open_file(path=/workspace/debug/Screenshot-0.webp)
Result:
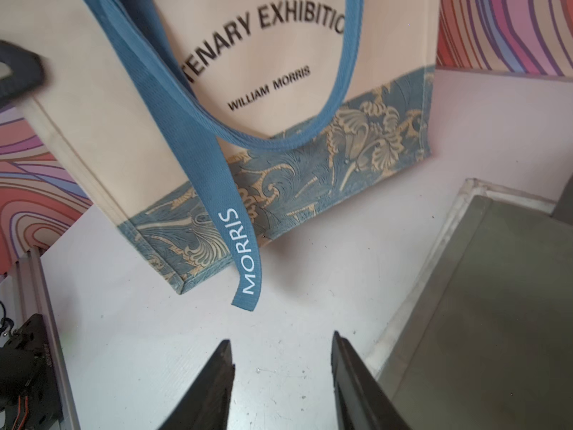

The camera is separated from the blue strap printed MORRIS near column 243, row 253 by 23.7 centimetres.
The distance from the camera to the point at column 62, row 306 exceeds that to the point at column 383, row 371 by 23.0 centimetres.
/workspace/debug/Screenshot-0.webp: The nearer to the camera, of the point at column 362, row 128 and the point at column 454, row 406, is the point at column 454, row 406.
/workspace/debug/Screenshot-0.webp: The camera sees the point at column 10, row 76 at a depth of 13.8 centimetres.
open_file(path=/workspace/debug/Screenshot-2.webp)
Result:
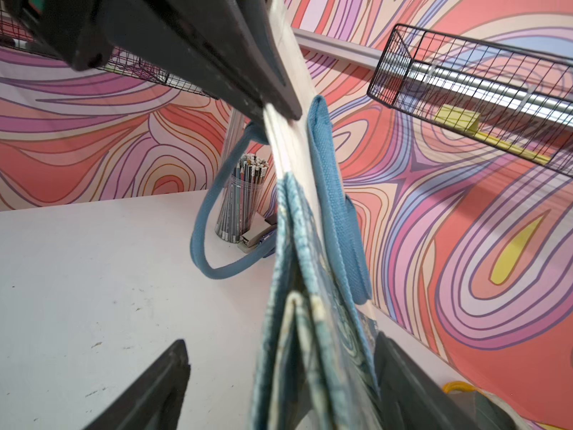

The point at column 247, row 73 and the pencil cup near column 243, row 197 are 45.3 centimetres apart.
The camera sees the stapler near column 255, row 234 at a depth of 58.0 centimetres.
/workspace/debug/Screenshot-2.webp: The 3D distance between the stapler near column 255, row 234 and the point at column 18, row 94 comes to 48.0 centimetres.
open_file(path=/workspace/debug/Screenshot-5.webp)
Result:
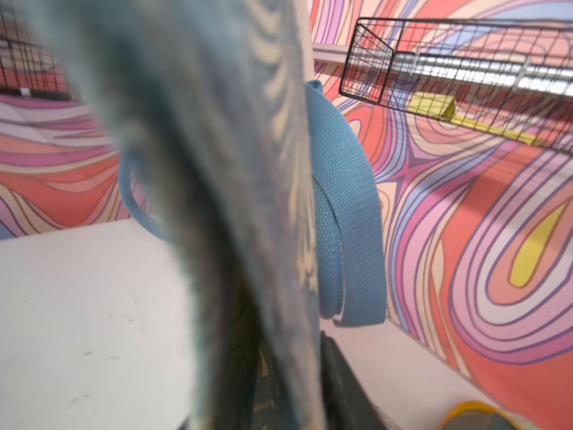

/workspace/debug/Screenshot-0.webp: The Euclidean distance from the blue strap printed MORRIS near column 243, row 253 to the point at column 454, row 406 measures 20.1 centimetres.
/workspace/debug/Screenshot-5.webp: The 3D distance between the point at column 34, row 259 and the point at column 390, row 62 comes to 74.4 centimetres.
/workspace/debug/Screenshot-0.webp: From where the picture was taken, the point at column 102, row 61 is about 15.4 centimetres away.
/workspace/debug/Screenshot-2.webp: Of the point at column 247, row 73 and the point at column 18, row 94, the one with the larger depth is the point at column 18, row 94.
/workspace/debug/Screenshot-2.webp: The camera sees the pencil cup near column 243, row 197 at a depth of 54.0 centimetres.
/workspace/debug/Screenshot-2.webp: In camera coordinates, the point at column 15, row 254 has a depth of 36.9 centimetres.
